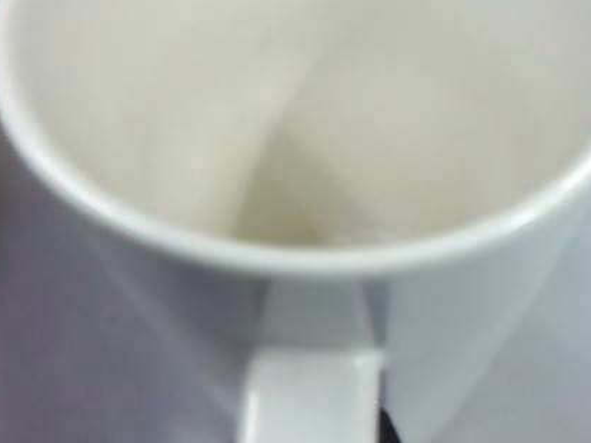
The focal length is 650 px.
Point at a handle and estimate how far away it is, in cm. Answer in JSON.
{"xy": [304, 416], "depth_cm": 8.2}
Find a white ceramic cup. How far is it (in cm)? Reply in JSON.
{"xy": [316, 42], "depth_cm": 14.3}
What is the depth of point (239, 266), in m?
0.072
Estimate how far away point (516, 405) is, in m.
0.190
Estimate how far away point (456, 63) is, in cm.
13.9
